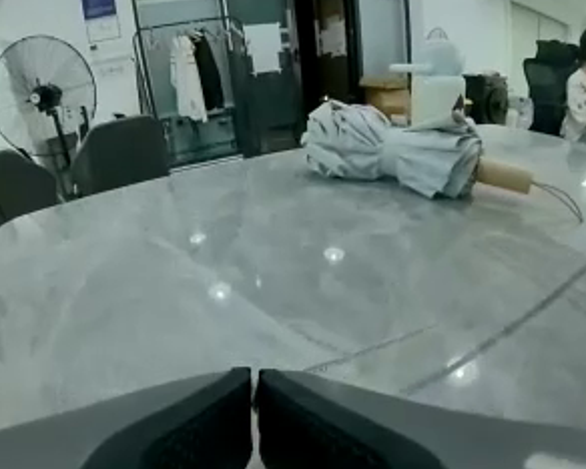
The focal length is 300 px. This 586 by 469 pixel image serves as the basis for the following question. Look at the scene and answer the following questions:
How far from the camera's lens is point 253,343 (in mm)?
168

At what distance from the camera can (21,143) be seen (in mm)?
1796

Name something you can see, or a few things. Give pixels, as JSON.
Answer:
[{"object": "tape", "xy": [530, 315]}]

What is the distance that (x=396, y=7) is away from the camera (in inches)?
134.28

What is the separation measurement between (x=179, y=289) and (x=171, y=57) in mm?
2944

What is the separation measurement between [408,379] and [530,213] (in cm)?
26.0

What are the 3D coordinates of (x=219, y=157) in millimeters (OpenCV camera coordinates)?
(-822, -884, 3291)

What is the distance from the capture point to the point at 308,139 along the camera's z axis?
38.9cm

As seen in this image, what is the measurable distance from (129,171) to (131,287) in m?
1.08

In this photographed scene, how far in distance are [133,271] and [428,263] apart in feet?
0.79

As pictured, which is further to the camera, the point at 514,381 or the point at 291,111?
the point at 291,111

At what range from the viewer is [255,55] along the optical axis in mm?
2958

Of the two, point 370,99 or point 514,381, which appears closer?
point 514,381

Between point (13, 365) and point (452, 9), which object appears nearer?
point (13, 365)

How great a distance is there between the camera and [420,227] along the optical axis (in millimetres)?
276

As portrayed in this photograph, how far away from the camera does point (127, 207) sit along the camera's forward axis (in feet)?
1.24

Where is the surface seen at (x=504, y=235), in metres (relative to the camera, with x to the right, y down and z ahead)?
(0.194, 0.002, 0.254)

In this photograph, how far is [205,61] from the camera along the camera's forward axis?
2.35 meters
